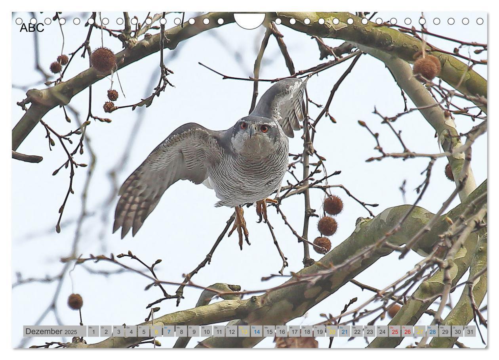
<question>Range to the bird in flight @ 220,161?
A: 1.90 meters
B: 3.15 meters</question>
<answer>A</answer>
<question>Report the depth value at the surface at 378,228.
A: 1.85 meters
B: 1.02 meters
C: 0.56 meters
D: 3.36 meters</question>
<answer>A</answer>
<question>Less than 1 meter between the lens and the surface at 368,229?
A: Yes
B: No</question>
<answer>B</answer>
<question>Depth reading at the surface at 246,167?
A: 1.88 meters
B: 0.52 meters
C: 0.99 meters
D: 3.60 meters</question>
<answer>A</answer>
